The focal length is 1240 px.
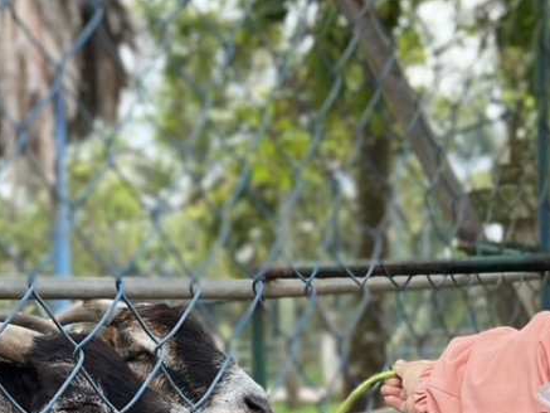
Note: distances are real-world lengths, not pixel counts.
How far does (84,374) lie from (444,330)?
6.57 ft

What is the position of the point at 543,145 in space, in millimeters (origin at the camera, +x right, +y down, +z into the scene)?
(722, -164, 3307)

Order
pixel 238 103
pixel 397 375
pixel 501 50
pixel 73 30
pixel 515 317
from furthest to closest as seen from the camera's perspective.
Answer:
pixel 73 30 > pixel 238 103 > pixel 501 50 > pixel 515 317 > pixel 397 375

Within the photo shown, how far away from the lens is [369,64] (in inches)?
146

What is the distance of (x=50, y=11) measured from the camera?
11.0 m

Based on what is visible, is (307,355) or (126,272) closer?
(126,272)

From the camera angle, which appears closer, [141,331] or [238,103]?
[141,331]

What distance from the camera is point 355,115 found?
16.6ft

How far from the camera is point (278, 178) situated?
6633 millimetres

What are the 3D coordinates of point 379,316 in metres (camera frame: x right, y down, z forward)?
(0.41, 0.44, 4.87)

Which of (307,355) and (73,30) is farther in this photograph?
(307,355)

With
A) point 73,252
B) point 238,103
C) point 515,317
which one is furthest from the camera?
point 73,252

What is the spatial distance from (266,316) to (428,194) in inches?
43.2

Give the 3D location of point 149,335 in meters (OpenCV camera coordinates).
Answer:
(-0.25, 0.26, 2.47)

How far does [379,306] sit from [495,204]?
3.48 ft

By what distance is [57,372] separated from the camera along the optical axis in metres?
2.29

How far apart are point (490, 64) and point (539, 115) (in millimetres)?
2300

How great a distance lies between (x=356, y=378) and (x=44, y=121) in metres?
6.63

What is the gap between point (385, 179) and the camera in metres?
5.34

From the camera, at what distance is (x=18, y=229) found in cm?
2074

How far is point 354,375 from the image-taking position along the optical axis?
563cm

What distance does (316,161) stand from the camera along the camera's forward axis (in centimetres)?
809

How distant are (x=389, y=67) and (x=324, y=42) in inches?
38.1
